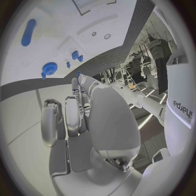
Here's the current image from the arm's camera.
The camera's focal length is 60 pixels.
So how far is point (90, 47) from point (108, 63), in meters? Return JSON.
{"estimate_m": 0.30}
So how far is point (128, 59) from point (119, 77), in meters? Return JSON.
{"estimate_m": 0.85}
So how far is point (136, 101) from point (117, 74), in meters? Return JSON.
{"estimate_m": 2.32}
At what distance from the camera does point (117, 74) appear, in meters? Return JSON.
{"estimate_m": 2.40}
Tell me the distance from the viewpoint to point (128, 59). In meters, please. Return JSON.
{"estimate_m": 2.02}
Work out how far point (119, 77) is from the camera's viewpoint. In meters, please. Return JSON.
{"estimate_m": 2.40}
Say whether point (90, 47) is located less than 0.076 m from the camera that shot this. Return JSON.
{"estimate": false}
